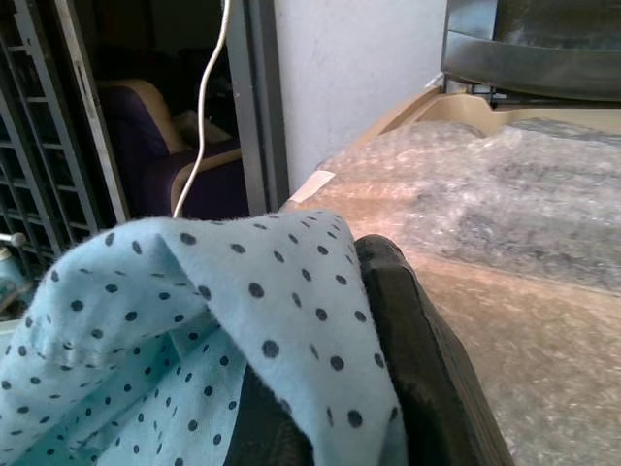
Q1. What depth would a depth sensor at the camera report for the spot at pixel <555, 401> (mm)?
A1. From the lens, the spot at pixel <555, 401> is about 169 mm away.

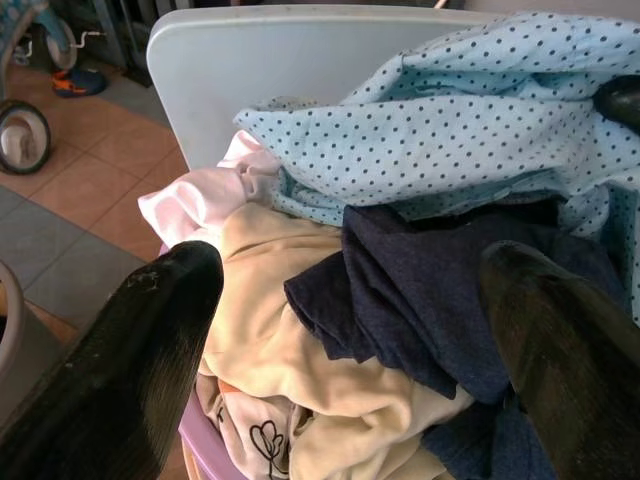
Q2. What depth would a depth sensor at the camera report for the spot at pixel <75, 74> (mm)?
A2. From the lens, the spot at pixel <75, 74> is about 1114 mm away.

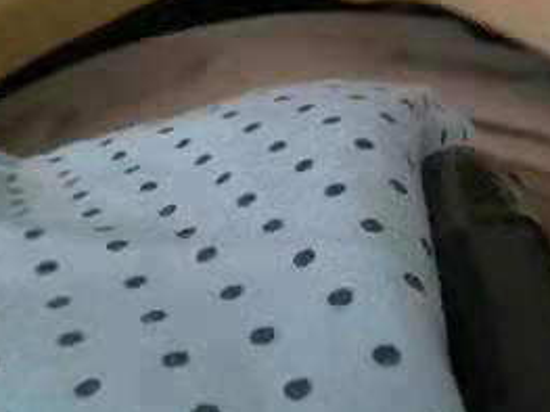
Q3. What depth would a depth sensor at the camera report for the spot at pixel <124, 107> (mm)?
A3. From the lens, the spot at pixel <124, 107> is about 321 mm away.

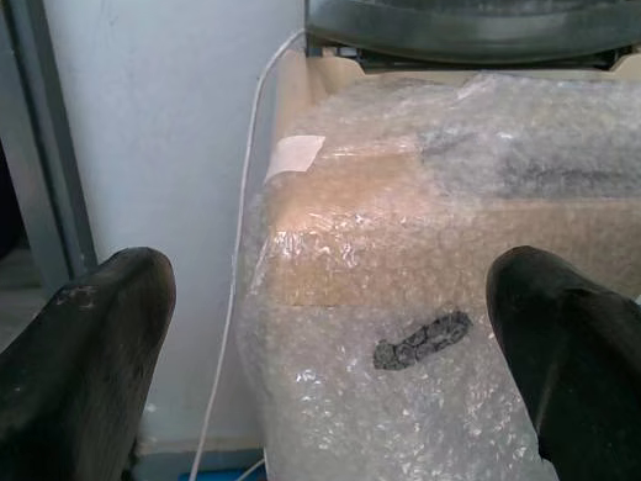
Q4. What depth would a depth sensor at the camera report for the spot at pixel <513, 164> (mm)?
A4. From the lens, the spot at pixel <513, 164> is about 289 mm away.

